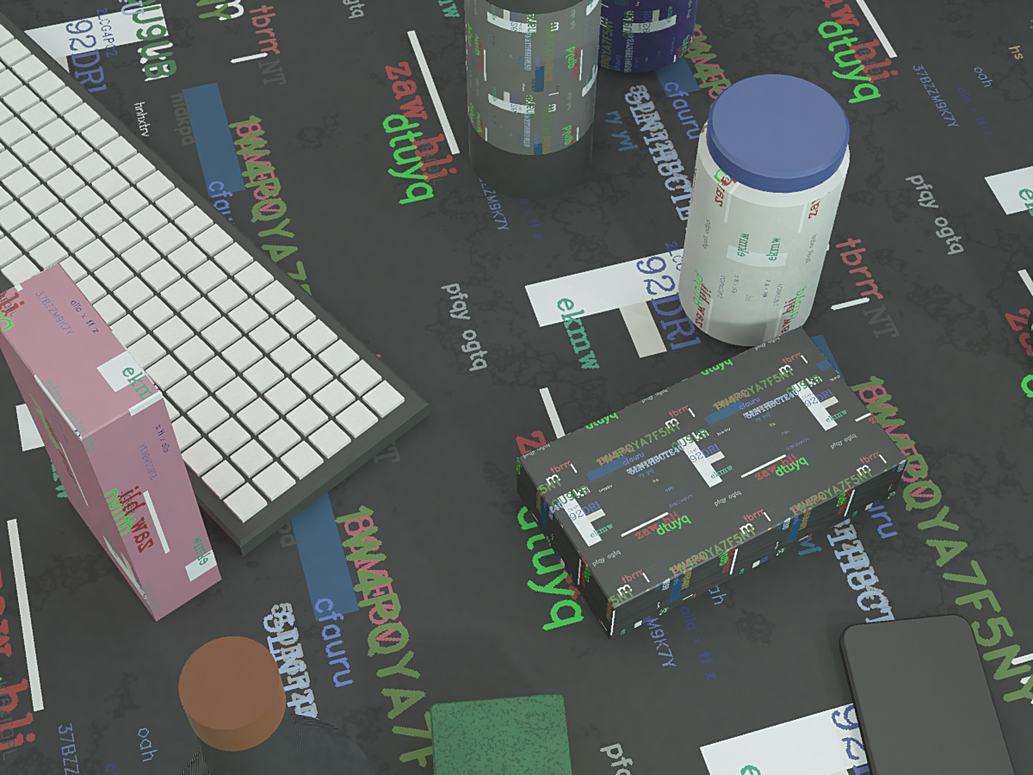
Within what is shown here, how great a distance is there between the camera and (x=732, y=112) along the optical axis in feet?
2.701

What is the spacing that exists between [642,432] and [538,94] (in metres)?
0.205

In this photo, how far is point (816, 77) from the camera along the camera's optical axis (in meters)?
1.040

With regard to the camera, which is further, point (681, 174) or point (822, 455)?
point (681, 174)

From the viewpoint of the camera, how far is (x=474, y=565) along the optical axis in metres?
0.843

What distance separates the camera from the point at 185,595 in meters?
0.825

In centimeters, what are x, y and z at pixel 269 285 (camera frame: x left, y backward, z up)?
(14.1, -92.4, 5.8)

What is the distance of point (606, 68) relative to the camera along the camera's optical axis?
1045mm

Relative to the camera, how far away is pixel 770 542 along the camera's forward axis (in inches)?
32.57

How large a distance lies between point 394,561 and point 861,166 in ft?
1.276

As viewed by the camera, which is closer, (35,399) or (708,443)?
(35,399)

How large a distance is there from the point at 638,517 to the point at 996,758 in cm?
20.7

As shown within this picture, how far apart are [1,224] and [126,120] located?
4.53 inches

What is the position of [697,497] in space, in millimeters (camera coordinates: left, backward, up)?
(-92, -823, -56)

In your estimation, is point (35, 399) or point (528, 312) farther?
point (528, 312)

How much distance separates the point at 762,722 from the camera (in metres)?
0.795

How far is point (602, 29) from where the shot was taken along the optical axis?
3.320 ft

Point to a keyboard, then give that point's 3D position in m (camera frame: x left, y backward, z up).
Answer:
[188, 305], at (0.186, -0.920, 0.047)
